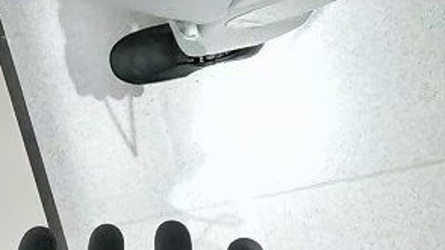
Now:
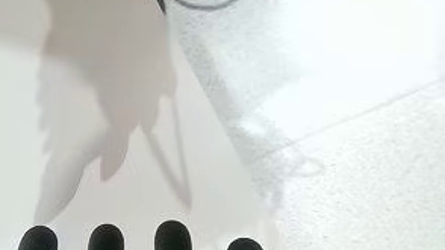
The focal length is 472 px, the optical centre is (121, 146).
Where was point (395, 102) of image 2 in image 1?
[209, 209]
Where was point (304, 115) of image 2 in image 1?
[132, 203]
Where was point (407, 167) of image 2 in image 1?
out of view
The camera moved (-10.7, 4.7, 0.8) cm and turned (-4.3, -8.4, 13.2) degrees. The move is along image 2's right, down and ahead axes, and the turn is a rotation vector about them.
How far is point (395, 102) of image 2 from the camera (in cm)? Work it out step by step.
In image 1: (209, 209)
Lens distortion: too large to triangulate
Depth by eye ≈ 53.2 cm
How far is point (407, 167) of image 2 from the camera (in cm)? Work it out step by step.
In image 1: out of view, so can't triangulate
Depth by eye ≈ 54.9 cm
